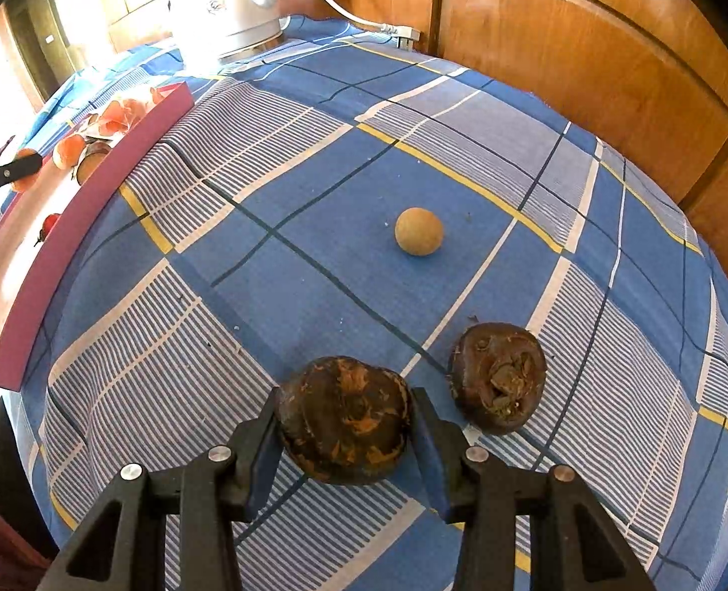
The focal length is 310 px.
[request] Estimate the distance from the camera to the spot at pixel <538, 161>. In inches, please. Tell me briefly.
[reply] Around 7.9 in.
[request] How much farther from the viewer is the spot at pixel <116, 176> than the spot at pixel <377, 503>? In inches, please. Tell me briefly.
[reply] It's 2.6 in farther away.
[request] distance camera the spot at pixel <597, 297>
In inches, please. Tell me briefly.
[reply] About 5.8 in from the camera.
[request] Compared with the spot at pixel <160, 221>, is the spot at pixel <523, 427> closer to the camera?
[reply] Yes.
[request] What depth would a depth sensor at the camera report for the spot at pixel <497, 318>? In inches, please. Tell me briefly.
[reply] It's roughly 5.5 in from the lens.
